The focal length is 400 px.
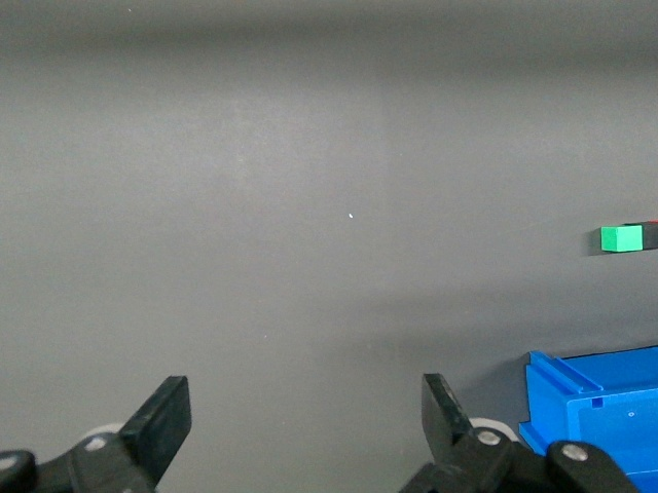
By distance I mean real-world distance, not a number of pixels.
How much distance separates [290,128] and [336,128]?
67 millimetres

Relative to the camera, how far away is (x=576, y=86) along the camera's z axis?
1.856 ft

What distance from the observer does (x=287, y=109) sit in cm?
56.9

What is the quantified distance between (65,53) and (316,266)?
46.7 cm

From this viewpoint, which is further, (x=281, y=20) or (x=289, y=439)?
(x=289, y=439)

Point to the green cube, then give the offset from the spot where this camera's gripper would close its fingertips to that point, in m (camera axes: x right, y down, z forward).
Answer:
[622,238], offset (0.426, -0.080, 0.401)

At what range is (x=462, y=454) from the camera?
0.10 m

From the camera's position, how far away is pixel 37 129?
1.874 feet

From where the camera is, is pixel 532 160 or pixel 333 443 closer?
pixel 532 160

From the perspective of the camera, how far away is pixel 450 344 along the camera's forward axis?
60.8 centimetres

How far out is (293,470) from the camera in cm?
63.0

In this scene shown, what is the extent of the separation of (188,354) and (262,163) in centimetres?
31.1

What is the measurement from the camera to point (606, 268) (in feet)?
1.95

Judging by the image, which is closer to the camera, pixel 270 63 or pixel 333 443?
pixel 270 63

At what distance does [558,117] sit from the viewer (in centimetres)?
57.0

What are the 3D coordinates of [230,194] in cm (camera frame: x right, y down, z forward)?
(-14.8, -8.3, 58.3)

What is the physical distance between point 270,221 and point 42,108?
364 mm

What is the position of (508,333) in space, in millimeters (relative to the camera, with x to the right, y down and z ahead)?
(269, 126, 606)
